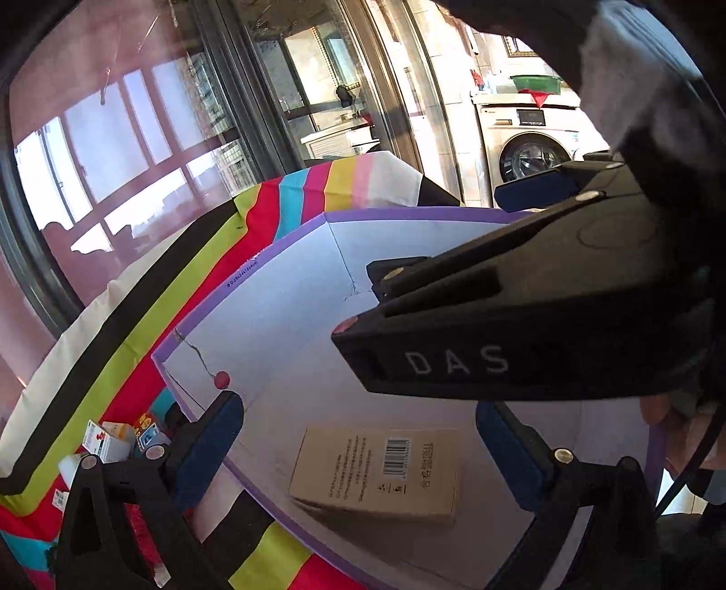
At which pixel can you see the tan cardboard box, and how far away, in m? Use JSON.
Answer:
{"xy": [374, 473], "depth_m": 0.134}

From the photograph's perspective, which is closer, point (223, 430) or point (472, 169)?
point (223, 430)

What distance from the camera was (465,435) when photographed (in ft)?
0.595

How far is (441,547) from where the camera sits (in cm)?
12.5

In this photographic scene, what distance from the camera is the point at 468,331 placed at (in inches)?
1.71

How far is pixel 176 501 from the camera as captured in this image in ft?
0.165

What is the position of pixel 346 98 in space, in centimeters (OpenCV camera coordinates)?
(-11.3, -196.0, 200.8)

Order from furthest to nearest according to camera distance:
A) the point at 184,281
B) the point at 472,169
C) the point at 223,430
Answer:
1. the point at 472,169
2. the point at 184,281
3. the point at 223,430

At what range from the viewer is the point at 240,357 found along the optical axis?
258 millimetres

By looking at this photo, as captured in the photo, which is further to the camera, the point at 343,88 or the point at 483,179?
the point at 343,88

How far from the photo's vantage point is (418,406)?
0.215m

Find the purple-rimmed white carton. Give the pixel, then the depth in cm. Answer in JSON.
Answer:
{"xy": [291, 236], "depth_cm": 28.6}

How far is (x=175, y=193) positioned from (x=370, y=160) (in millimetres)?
432

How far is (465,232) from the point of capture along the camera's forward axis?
0.736 ft

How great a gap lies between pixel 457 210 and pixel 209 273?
378 mm

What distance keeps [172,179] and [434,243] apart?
1.754 ft

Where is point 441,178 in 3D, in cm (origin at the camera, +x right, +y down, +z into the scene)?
(48.5, -79.3, 145.9)

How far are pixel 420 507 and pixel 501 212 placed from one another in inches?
8.29

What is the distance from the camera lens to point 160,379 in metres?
0.333
